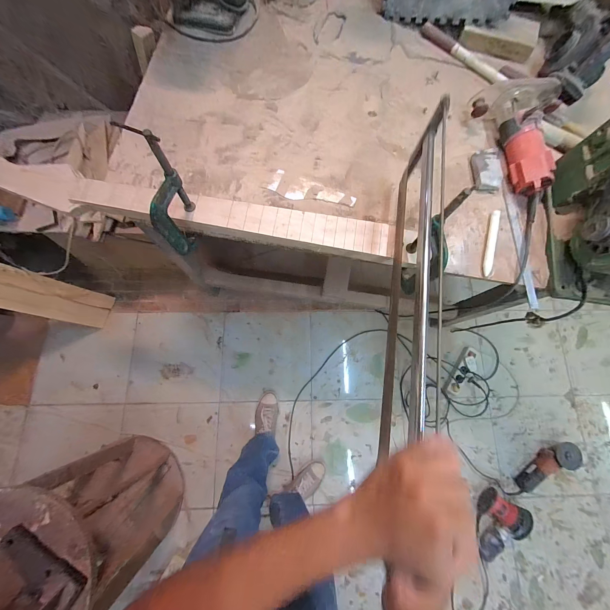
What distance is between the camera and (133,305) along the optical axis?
1203 mm

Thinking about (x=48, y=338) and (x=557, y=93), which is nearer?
(x=557, y=93)

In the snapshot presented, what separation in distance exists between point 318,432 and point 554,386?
1.093 metres

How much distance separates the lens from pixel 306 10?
694 mm

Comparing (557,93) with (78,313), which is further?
(78,313)

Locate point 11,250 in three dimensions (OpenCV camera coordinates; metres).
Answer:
(-1.070, -0.199, 0.954)

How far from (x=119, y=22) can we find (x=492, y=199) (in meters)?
1.325

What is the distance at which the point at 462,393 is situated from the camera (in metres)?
1.153

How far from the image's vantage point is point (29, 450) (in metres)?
1.040

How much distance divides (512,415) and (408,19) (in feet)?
4.800

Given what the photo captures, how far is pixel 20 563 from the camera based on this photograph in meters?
0.568

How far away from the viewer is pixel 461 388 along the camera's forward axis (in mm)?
1149

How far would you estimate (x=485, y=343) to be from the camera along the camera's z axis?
1.211 metres

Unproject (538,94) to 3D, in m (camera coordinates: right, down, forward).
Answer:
(0.518, -0.468, 0.580)

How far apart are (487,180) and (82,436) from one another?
5.222 feet

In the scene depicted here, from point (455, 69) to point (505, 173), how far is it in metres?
0.315

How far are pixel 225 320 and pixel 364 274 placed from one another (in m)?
0.654

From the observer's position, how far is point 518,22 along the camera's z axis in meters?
0.636

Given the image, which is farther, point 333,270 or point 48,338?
point 48,338

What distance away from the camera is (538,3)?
2.318 feet

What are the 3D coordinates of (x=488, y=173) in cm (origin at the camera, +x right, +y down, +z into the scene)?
(40.4, -29.1, 57.6)
